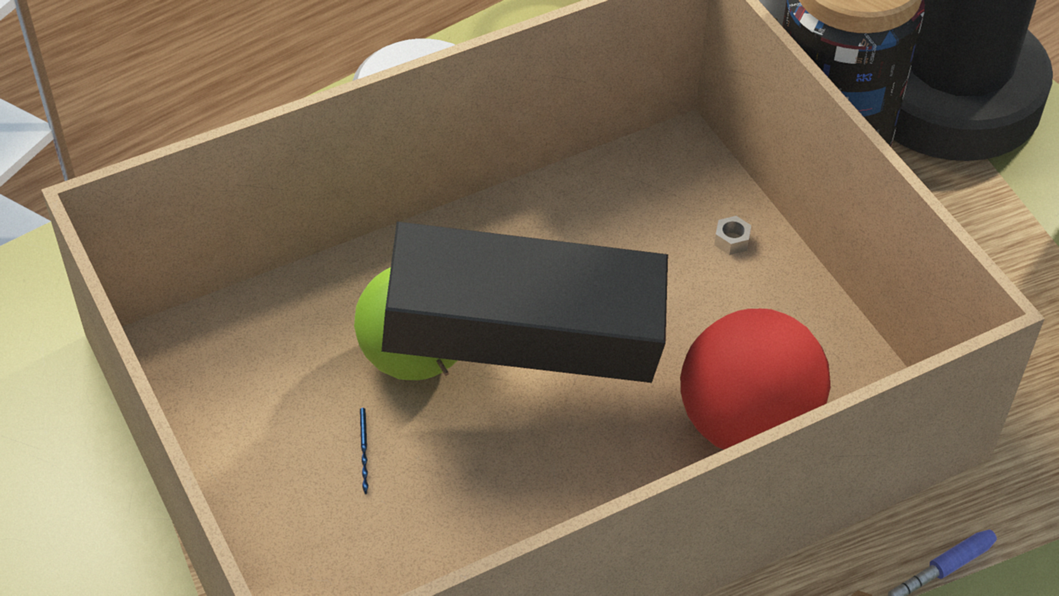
Which of the block at pixel (526, 302) and the nut at pixel (732, 228) is at the front, depth-wise?
Options: the block | the nut
Answer:
the block
Which of the plug at pixel (948, 562) and the spot at pixel (178, 11) is at the front, depth-wise?
Options: the spot at pixel (178, 11) | the plug at pixel (948, 562)
Answer:
the plug at pixel (948, 562)
How far from the camera would you say the spot at pixel (770, 305) is?
Options: 0.999 meters | 0.647 meters
Answer:
0.999 meters
how far away is the plug at pixel (948, 562) from the block at pixel (526, 302)
Options: 0.249 meters | 0.479 meters | 0.130 meters
Answer:
0.249 meters
How far from the camera would you say the spot at pixel (456, 398) is?
Options: 1.591 meters | 0.956 meters | 2.647 meters
Answer:
0.956 meters
From the camera's point of view, is the spot at pixel (1049, 543) more than 0.4 meters away?
Options: No | Yes
Answer:
Yes
what is distance of the spot at pixel (606, 325) to the camera
Options: 0.278 meters | 0.492 meters | 0.873 meters
Answer:
0.873 meters
So how far away from us is the spot at pixel (908, 582) in this picture?
Options: 0.507 meters | 0.882 meters
Answer:
0.882 meters
